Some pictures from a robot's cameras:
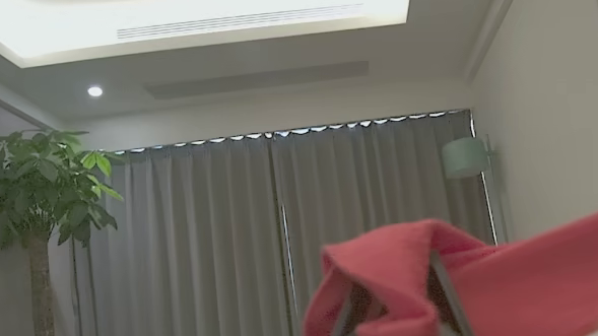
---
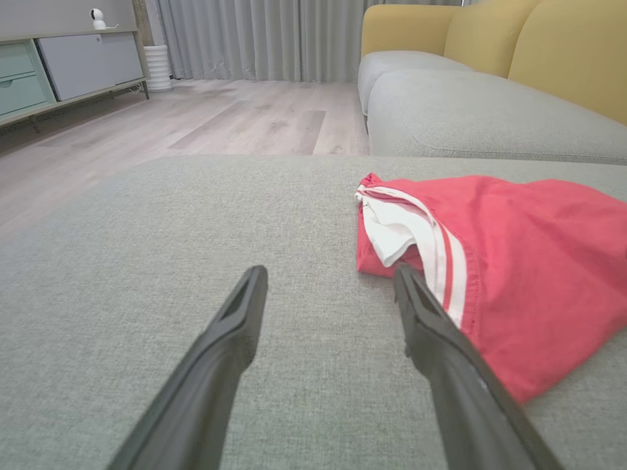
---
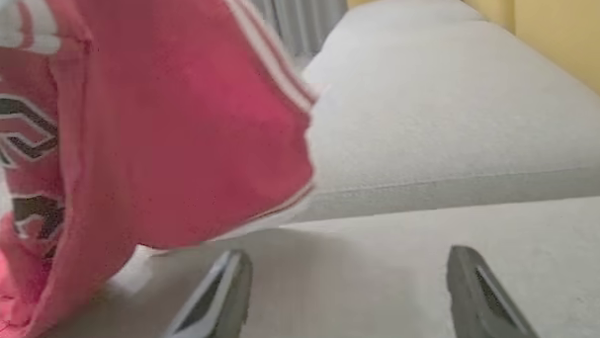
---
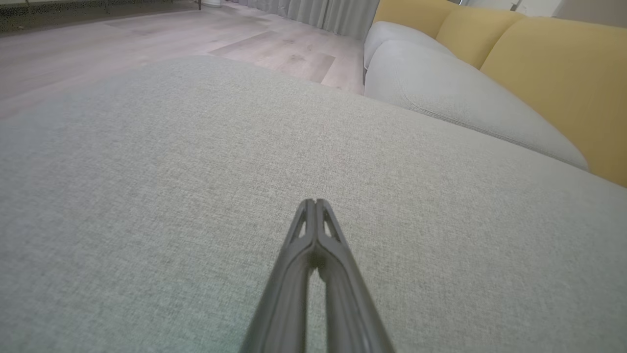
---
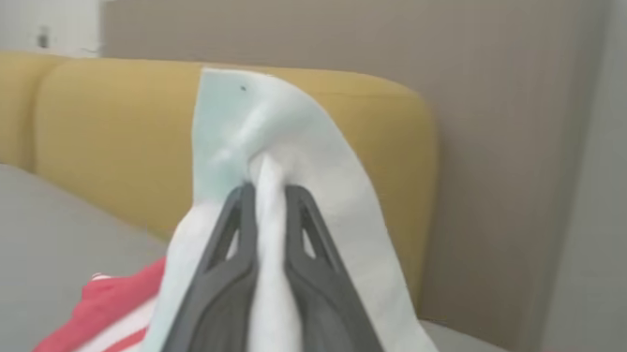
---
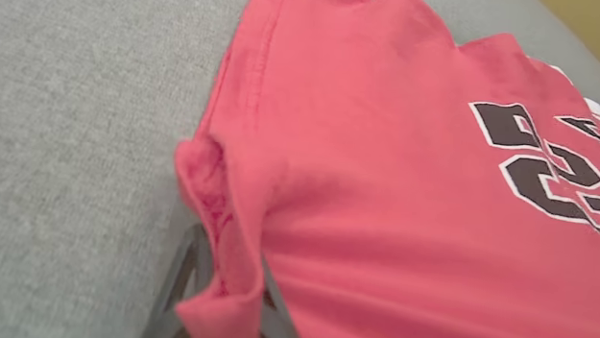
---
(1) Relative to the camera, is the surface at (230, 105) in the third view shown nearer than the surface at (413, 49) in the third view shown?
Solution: Yes
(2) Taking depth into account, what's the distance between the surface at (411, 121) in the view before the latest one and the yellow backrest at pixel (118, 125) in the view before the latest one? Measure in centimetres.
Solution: 64cm
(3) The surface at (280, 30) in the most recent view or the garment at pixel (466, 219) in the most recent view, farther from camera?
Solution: The surface at (280, 30) in the most recent view
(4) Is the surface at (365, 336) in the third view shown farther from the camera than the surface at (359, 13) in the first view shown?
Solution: No
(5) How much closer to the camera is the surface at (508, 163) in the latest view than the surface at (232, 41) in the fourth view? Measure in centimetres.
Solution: 151cm
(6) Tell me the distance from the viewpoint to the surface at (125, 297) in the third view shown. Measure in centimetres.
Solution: 33cm
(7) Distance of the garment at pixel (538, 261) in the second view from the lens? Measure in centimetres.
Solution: 18cm
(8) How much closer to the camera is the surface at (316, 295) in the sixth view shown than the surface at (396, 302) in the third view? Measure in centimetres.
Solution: 15cm
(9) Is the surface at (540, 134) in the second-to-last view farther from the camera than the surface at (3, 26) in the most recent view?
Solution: Yes
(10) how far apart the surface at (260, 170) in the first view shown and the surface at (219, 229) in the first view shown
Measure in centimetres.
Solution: 50cm
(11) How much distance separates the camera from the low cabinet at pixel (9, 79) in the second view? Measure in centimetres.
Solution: 154cm
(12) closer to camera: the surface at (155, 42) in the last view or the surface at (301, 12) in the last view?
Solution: The surface at (155, 42) in the last view
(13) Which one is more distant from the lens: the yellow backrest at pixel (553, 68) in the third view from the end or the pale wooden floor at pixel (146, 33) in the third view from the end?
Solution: The pale wooden floor
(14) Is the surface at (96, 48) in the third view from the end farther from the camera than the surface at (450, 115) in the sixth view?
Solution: Yes
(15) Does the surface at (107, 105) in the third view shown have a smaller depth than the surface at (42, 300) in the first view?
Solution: Yes
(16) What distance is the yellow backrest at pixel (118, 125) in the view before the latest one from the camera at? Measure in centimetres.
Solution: 100cm
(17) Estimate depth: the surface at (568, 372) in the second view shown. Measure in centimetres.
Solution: 15cm
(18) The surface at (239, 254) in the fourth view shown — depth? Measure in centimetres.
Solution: 14cm
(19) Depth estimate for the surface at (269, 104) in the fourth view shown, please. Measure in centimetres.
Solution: 28cm
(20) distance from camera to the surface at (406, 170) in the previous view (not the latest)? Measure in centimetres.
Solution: 75cm
